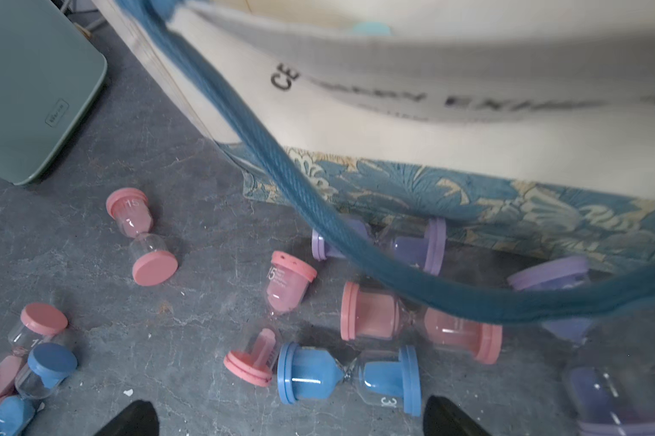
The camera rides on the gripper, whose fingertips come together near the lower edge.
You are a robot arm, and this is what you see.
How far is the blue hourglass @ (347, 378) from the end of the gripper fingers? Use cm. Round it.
Close to 16cm.
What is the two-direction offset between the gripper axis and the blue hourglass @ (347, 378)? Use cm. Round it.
It's 5cm to the right and 11cm down in the gripper's frame.
